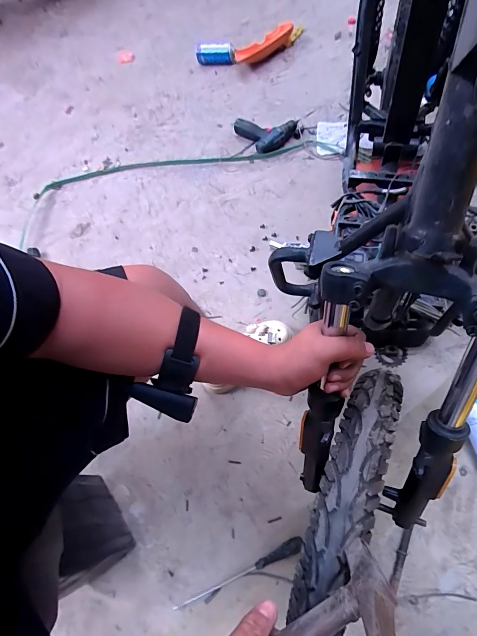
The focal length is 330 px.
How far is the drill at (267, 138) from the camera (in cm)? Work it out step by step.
Edges: (233, 129), (302, 130)
True span ≈ 26.3 cm
Span in the image = sqrt((302 - 233)^2 + (130 - 129)^2) = 69 px
Depth = focal length * true span / span in the image = 330 * 26.3 / 69 = 125.8 cm
